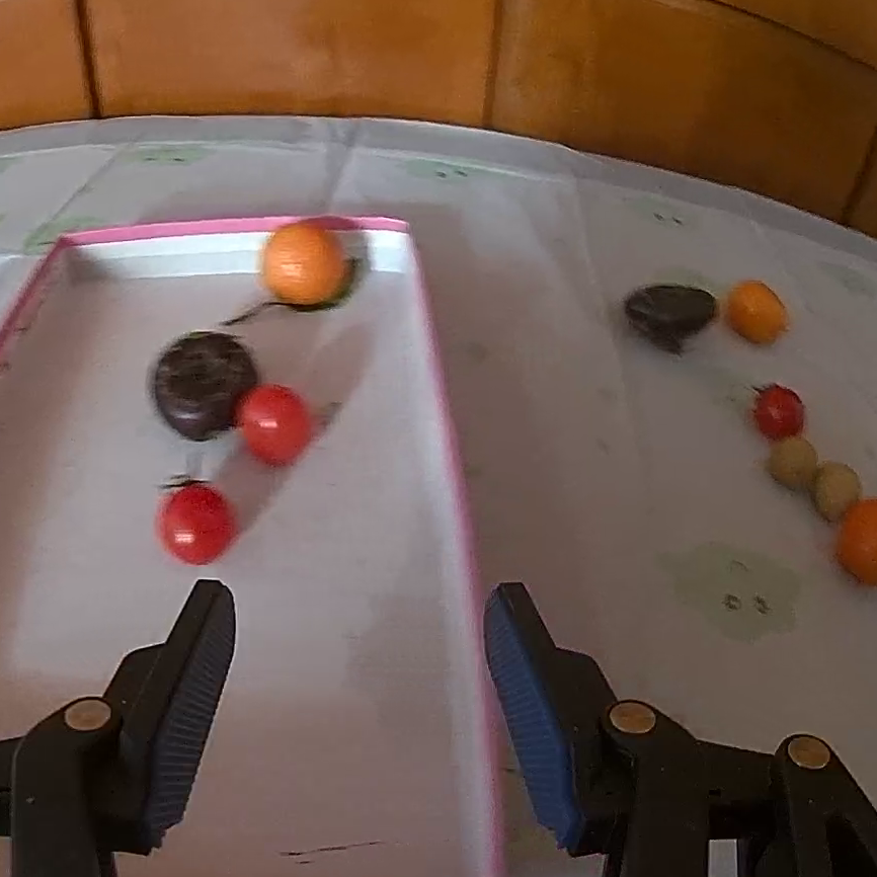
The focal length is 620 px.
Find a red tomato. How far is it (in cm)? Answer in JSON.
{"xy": [273, 421], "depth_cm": 21.3}
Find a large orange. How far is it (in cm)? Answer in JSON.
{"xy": [302, 265], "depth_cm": 27.1}
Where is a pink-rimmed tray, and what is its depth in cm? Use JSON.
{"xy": [341, 823], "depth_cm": 14.8}
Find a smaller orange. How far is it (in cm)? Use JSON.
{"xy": [876, 545], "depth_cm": 18.8}
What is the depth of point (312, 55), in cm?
45.9
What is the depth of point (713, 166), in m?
0.468
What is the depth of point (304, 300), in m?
0.280
